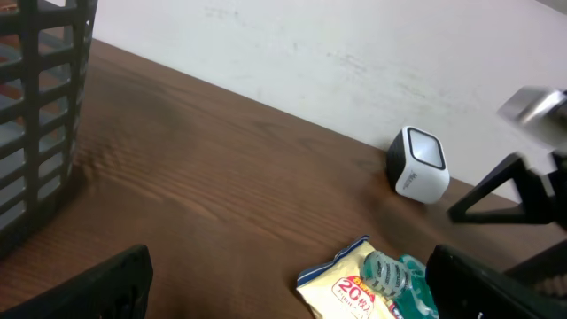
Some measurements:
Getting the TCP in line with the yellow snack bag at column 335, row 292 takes 4.5 centimeters to the right and 14.4 centimeters down.
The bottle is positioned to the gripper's right.
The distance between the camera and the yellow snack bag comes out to 25.2 centimeters.
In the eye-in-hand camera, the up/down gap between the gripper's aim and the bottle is 13.4 centimeters down.
